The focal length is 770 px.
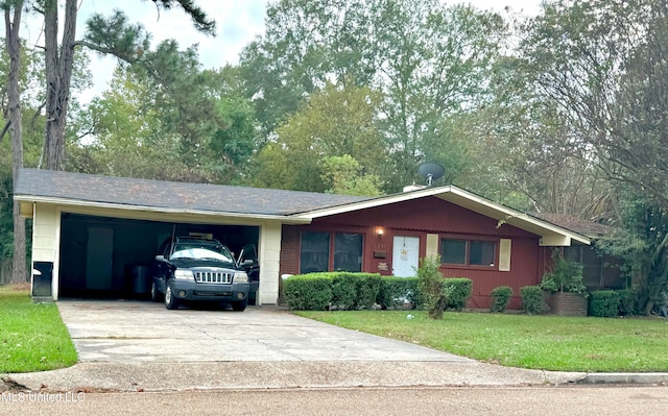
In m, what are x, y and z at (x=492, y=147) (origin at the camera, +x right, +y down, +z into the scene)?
(6.40, -2.45, 31.09)

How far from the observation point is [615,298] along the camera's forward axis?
23828 mm

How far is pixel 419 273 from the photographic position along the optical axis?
18.1 m

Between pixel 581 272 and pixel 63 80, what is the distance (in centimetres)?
1897

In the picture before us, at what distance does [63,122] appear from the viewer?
89.4ft

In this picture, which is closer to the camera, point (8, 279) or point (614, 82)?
point (614, 82)

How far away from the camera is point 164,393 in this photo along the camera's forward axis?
793cm

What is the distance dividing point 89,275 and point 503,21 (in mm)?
17026

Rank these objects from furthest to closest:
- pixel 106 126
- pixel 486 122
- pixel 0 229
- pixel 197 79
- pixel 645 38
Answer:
pixel 106 126 > pixel 0 229 > pixel 197 79 > pixel 486 122 > pixel 645 38

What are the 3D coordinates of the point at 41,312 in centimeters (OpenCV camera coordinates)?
(-562, 200, 1473)

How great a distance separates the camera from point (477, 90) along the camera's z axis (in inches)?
2010

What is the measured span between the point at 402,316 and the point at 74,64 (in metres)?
35.9

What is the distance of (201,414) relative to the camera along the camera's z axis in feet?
23.1

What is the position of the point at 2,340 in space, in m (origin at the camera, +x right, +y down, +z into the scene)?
(-4.25, 1.70, 9.85)

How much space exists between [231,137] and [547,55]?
29.4 m

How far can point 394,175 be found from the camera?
43750 millimetres

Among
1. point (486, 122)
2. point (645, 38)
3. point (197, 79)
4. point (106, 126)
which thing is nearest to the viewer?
point (645, 38)

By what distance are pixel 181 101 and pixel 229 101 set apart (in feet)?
60.0

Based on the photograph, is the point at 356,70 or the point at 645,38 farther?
the point at 356,70

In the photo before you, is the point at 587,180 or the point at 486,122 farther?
the point at 587,180

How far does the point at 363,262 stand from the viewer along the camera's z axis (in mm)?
22125

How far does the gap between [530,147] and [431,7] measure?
3831 centimetres

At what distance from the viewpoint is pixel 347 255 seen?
22016mm
